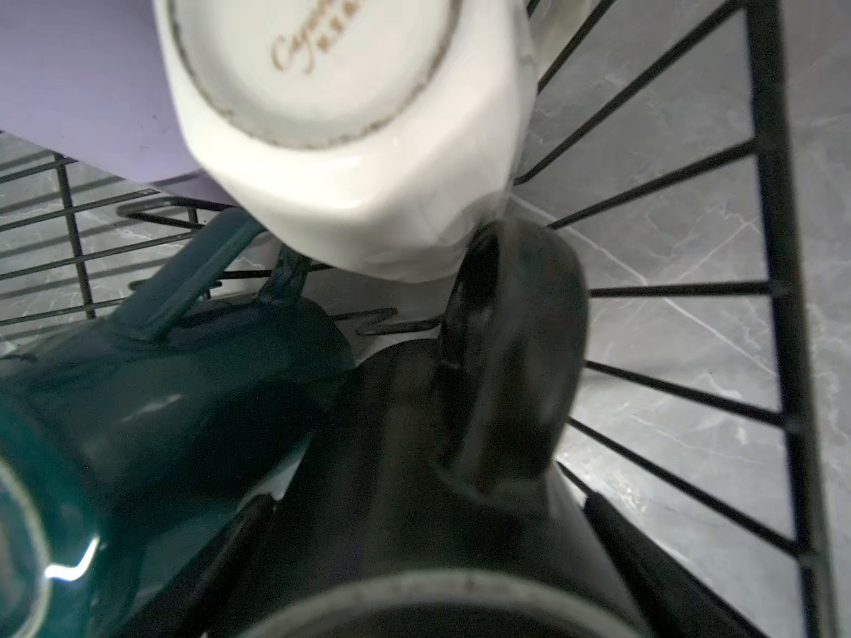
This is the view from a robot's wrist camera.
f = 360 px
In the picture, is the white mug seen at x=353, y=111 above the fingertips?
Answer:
Yes
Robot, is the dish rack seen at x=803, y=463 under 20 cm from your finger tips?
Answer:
Yes
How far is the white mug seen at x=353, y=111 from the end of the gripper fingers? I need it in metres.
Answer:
0.089 m
